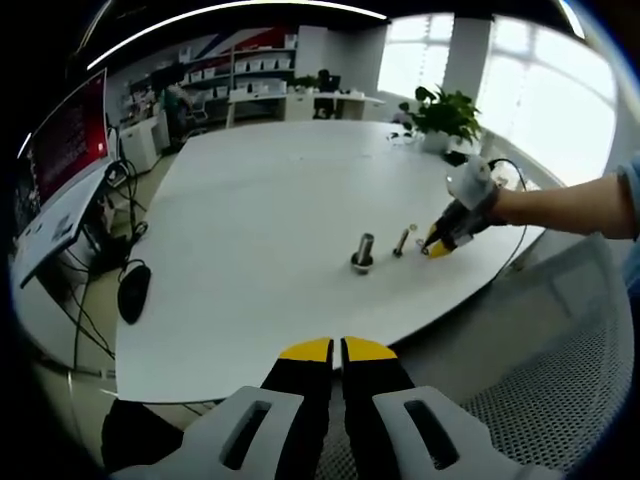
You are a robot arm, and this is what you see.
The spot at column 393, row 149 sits 83.1cm from the camera.
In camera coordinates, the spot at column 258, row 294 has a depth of 29.3cm.
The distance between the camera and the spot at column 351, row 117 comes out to 314.3cm.
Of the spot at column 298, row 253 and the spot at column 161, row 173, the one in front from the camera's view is the spot at column 298, row 253.
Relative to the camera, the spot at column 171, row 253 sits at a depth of 32.1cm.
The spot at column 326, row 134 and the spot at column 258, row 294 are 83.3cm apart.
